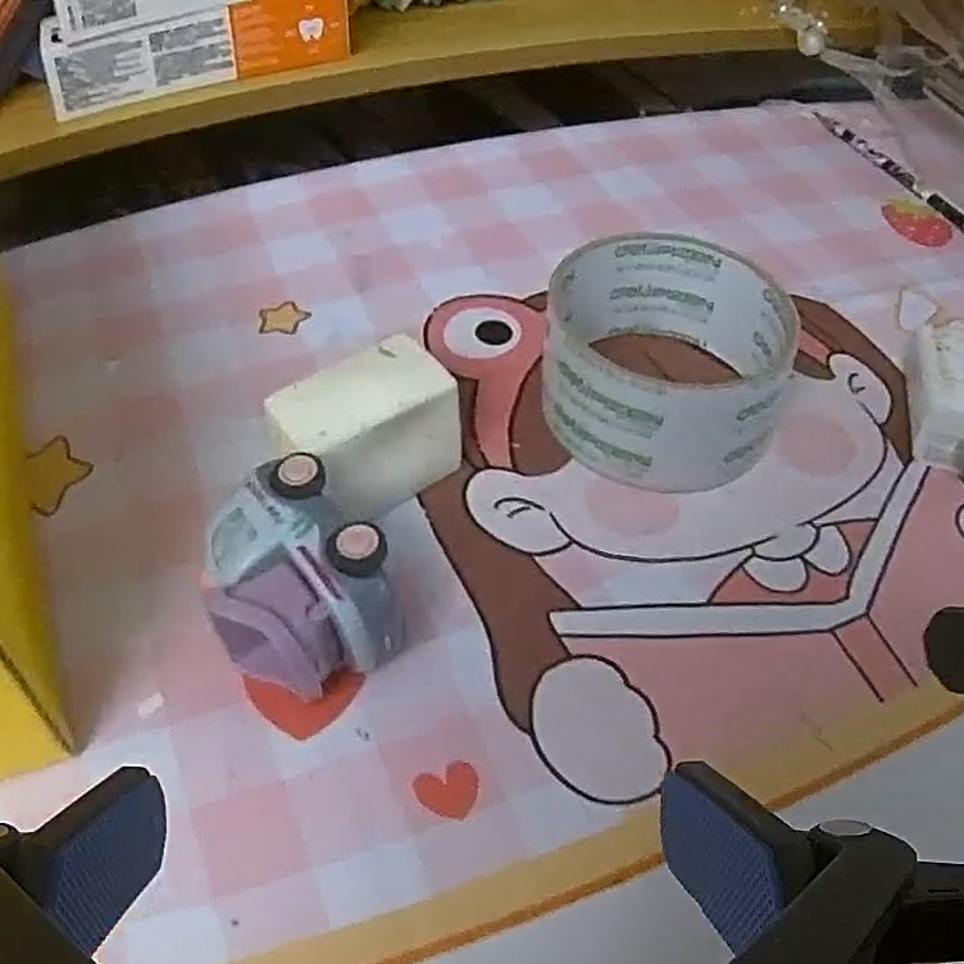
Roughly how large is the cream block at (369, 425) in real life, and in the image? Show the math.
Actual size ≈ 4.8 cm
Opposite edges: (338, 362), (407, 500)
Size in pixels = √((407 − 338)² + (500 − 362)²) = 154 px
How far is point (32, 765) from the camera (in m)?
0.240
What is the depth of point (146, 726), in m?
0.251
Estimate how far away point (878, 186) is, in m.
0.416
